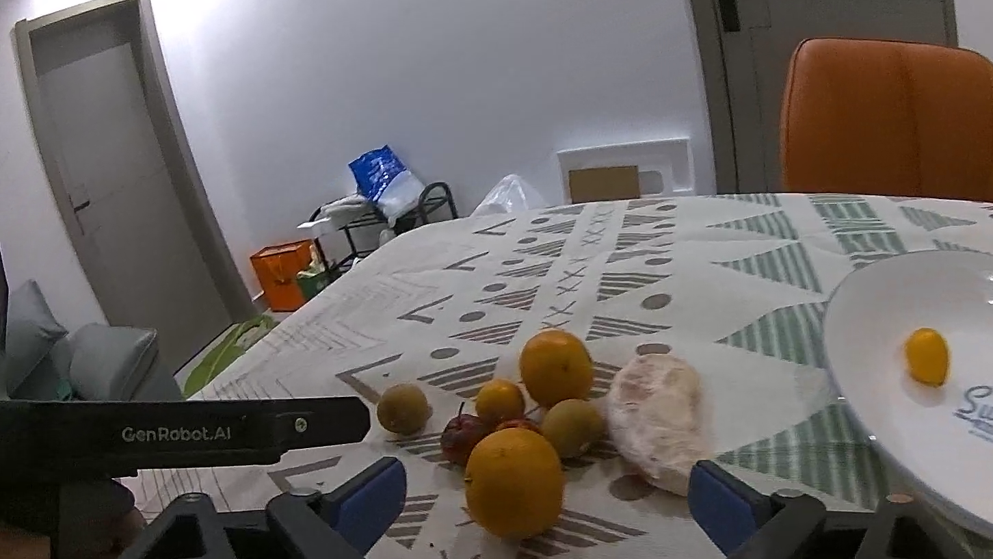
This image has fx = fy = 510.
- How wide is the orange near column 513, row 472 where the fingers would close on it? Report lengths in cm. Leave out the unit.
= 3.7
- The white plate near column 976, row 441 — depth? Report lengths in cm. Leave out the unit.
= 16.1
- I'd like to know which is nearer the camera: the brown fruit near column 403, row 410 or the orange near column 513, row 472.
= orange
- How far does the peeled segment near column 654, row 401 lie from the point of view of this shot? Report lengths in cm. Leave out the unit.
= 22.5
